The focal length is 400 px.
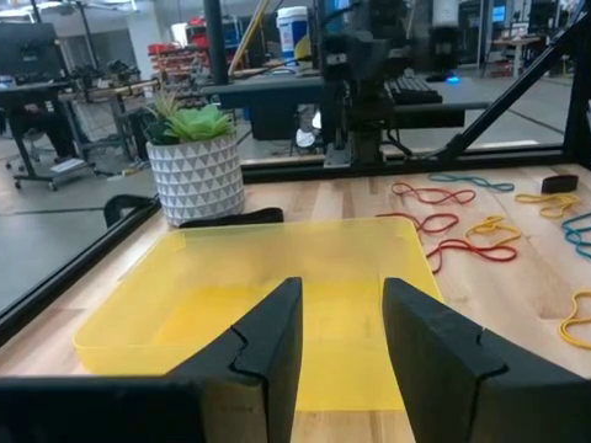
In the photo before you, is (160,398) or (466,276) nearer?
(160,398)

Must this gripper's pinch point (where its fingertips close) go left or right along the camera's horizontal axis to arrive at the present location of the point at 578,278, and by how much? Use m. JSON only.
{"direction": "right", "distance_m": 0.212}

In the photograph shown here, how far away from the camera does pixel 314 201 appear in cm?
48.9

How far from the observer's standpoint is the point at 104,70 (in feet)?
9.767

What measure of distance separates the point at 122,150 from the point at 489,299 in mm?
3054

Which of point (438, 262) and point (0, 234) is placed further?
point (0, 234)

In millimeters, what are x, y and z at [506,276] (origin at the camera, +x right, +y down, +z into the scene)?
(174, 45, 322)

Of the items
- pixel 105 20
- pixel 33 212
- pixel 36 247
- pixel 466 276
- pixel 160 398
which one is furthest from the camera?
pixel 105 20

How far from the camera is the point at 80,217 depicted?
88.80 inches

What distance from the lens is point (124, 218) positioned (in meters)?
0.496

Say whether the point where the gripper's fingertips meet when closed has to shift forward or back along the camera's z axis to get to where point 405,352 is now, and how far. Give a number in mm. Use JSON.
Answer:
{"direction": "back", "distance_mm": 23}

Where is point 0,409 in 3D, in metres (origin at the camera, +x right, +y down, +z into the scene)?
(-0.026, 0.017, 0.035)

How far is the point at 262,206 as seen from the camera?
0.499 meters

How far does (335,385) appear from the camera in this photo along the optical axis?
0.760ft

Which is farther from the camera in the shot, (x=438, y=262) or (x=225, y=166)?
(x=225, y=166)

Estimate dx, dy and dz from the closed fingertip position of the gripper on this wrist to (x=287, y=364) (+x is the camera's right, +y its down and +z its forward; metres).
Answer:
(-0.015, 0.007, -0.033)

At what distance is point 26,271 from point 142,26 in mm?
2502

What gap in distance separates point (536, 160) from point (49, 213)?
99.80 inches

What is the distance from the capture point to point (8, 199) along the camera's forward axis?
2.621m

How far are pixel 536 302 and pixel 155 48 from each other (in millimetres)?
3660

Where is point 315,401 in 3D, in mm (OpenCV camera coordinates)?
(12, 107, 235)

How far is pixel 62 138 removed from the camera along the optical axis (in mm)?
2804

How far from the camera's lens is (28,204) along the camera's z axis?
249.4cm

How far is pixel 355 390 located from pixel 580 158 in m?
0.533

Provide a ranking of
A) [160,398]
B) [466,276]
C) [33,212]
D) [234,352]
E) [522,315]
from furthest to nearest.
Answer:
[33,212]
[466,276]
[522,315]
[234,352]
[160,398]

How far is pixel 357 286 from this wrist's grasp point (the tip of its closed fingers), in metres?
0.228

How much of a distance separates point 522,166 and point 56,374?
0.582 metres
